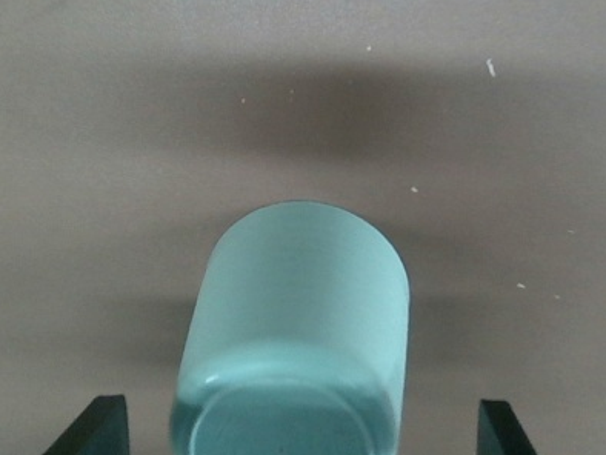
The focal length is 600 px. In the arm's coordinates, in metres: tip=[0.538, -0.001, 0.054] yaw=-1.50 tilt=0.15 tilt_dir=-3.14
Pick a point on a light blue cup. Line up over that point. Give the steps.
Light blue cup: at (288, 406)
Spot straight below the gripper: (309, 414)
Offset right in the picture ≈ -0.003 m
Offset up in the picture ≈ 0.020 m
Picture right, in the arm's axes = (cos(yaw), sin(yaw)) = (cos(-1.50), sin(-1.50)) = (0.071, -0.997)
Picture up, in the arm's axes = (-sin(yaw), cos(yaw)) = (0.997, 0.071)
Move = offset right · picture right + offset up · picture up = -0.003 · (0.071, -0.997) + 0.020 · (0.997, 0.071) = (0.020, 0.004) m
Goal = tip + move = (0.538, -0.001) + (0.020, 0.004) = (0.558, 0.003) m
Length of the move = √(0.020² + 0.004²) = 0.02040 m
Lined up to begin with (within 0.02 m)? 0.02040 ≥ 0.02, so no
